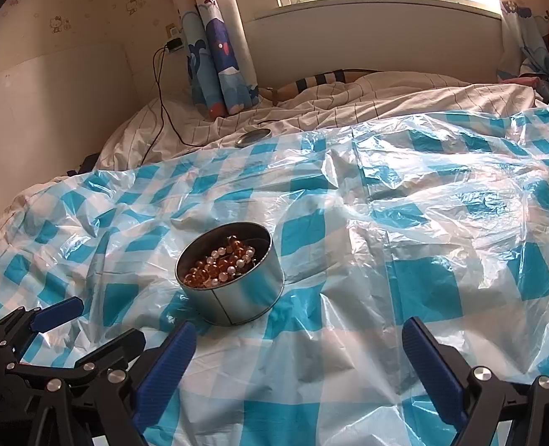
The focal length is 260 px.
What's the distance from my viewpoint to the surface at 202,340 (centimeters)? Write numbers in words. twenty centimetres
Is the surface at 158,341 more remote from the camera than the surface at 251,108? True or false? false
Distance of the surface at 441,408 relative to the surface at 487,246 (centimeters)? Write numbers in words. nineteen centimetres
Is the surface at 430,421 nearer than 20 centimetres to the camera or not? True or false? true
